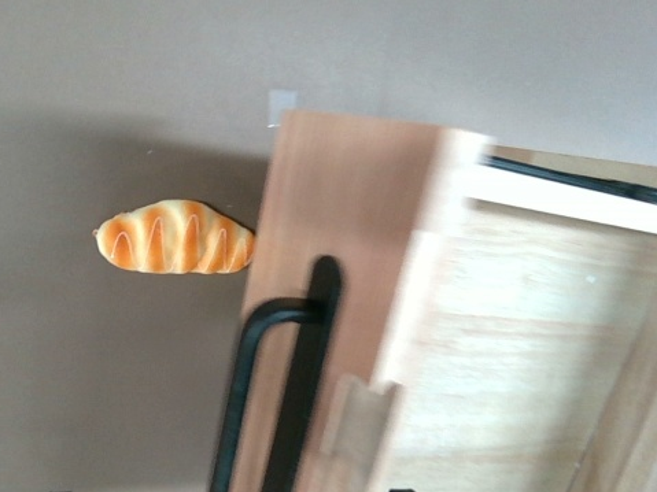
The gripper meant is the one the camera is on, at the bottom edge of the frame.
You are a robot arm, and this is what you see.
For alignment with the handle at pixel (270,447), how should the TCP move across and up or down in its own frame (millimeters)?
right: 14 millimeters, down: 27 millimeters
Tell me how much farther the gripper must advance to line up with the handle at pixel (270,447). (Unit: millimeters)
around 79 millimeters
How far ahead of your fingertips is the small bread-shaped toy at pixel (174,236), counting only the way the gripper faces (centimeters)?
around 27.5 centimeters
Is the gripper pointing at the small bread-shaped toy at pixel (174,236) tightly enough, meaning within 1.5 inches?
no
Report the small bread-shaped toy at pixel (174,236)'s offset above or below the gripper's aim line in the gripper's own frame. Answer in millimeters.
up: 62 millimeters
